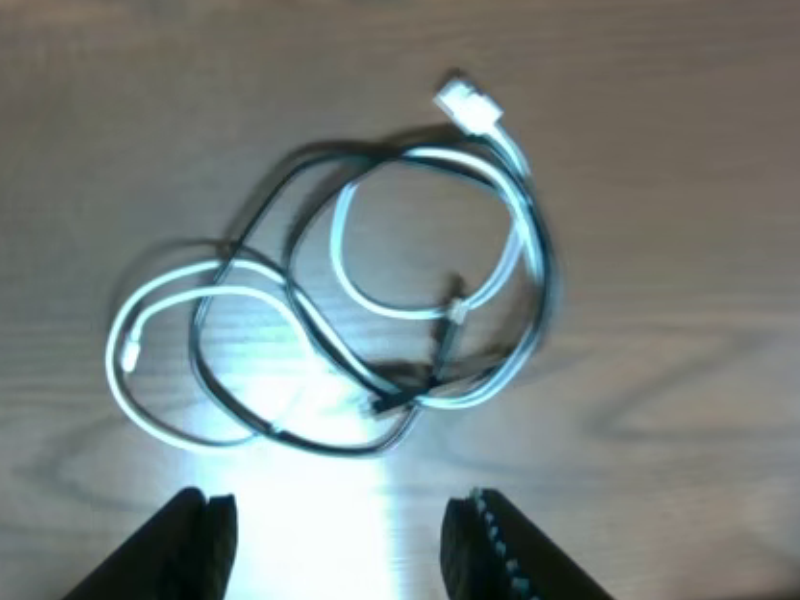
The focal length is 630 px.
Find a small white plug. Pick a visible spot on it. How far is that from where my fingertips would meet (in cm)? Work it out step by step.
Where the fingertips would meet: pixel (334, 525), depth: about 9.5 cm
Small white plug: pixel (462, 100), depth: about 28.6 cm
Forward = object depth - fingertip depth = 28.6 - 9.5 = 19.1 cm
Right of the fingertips: about 5.7 cm
Down from the fingertips: about -12.7 cm
Distance = sqrt(forward^2 + right^2 + down^2) = sqrt(19.1^2 + 5.7^2 + (-12.7)^2) = 23.6 cm
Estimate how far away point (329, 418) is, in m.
0.336
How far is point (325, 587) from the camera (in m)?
0.372
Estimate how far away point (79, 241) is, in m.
0.293
